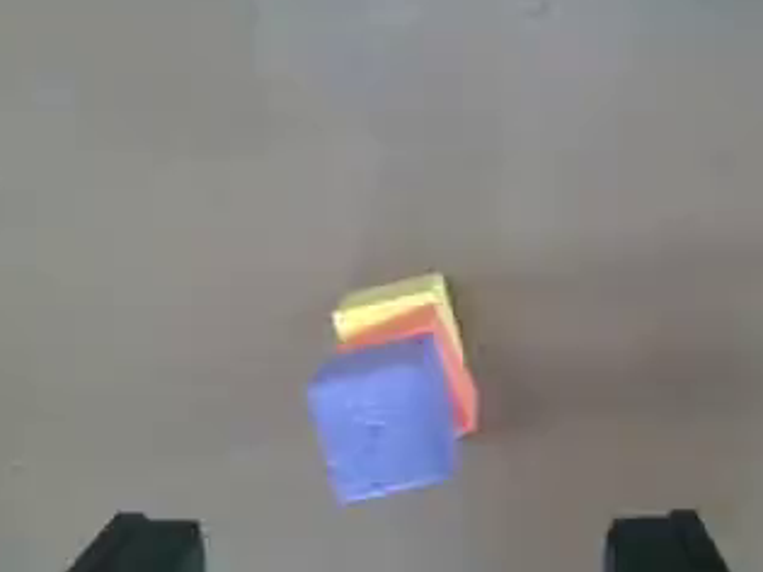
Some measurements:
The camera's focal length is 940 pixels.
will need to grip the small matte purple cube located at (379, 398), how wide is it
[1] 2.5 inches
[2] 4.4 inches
[1] 2.5 inches
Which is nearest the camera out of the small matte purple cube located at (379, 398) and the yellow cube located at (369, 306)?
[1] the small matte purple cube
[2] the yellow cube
[1] the small matte purple cube
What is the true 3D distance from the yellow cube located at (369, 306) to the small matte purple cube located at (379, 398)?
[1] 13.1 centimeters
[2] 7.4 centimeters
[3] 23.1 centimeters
[1] 13.1 centimeters
